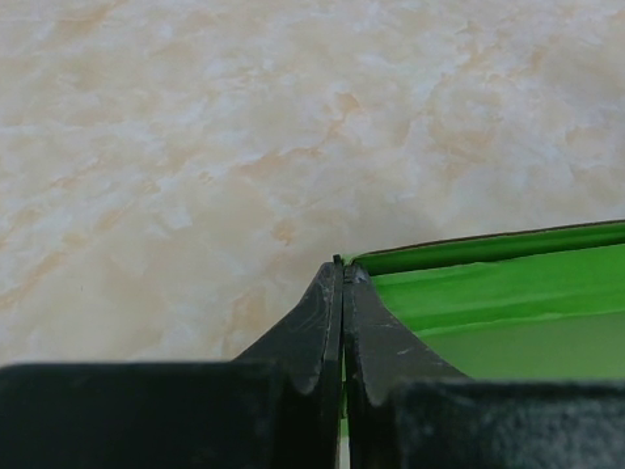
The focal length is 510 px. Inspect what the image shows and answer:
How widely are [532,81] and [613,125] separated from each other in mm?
63

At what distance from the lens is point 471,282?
153 mm

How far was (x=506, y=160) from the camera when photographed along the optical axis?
0.994 ft

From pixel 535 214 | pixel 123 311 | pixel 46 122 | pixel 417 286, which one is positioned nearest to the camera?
pixel 417 286

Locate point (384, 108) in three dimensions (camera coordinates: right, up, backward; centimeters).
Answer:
(4.7, 8.2, -32.8)

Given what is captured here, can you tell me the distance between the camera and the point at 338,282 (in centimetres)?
12.7

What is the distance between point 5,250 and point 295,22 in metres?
0.253

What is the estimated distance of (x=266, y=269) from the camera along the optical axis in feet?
0.825

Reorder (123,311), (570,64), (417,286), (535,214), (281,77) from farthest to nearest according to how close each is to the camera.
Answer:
1. (570,64)
2. (281,77)
3. (535,214)
4. (123,311)
5. (417,286)

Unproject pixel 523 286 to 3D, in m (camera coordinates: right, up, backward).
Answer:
(0.065, -0.016, -0.154)

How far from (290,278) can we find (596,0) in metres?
0.393

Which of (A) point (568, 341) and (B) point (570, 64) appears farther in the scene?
(B) point (570, 64)

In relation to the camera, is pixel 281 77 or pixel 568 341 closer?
pixel 568 341

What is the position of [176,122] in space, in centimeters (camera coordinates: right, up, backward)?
(-8.2, 6.8, -31.2)

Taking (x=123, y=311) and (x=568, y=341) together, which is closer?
(x=568, y=341)

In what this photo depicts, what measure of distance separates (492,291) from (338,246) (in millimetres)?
116

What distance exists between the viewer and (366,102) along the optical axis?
0.330 metres

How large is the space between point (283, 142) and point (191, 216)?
7.4 cm

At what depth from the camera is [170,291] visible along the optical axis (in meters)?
0.243

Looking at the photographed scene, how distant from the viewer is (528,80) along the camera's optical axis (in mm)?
353

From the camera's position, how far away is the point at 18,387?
1.39 inches

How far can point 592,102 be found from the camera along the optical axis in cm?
34.1

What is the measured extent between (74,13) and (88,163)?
0.162m
